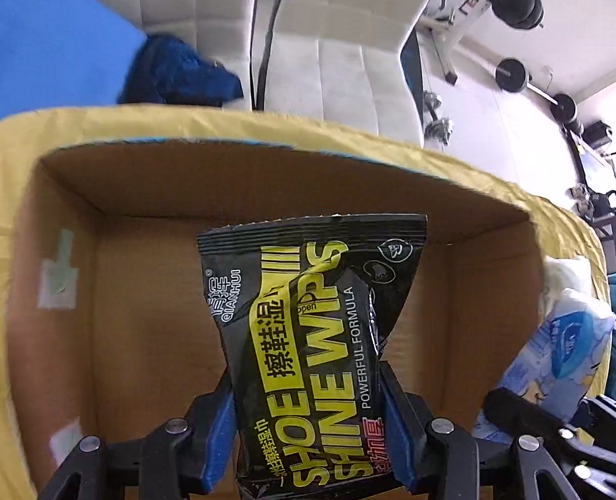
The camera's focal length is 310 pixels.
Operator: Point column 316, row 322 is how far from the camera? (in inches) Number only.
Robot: 3.3
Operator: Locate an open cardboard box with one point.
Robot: column 141, row 328
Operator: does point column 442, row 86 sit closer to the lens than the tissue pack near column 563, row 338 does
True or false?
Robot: false
